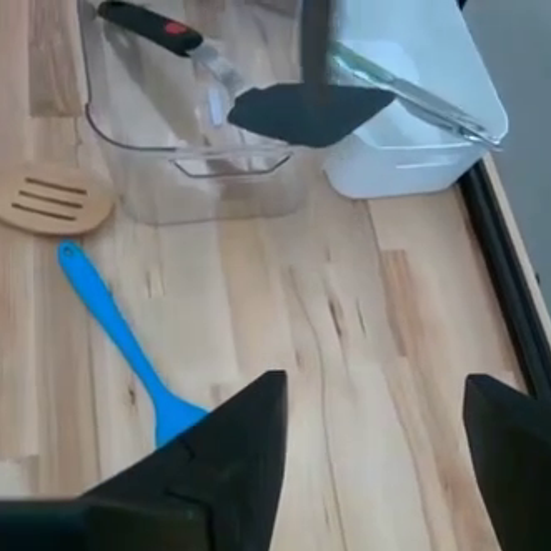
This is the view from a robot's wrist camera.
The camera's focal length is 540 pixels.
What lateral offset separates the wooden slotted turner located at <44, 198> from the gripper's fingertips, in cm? Left by 22.0 centimeters
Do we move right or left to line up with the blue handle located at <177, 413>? Left
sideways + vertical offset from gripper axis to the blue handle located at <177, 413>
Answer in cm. Left by 11.2 centimeters; down by 14.3 centimeters
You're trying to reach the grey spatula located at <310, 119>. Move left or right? Left
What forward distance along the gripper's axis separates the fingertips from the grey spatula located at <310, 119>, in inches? 11.0 inches
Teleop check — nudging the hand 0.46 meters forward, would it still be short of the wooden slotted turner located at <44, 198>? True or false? False
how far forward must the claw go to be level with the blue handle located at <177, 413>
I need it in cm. 21.9 centimeters
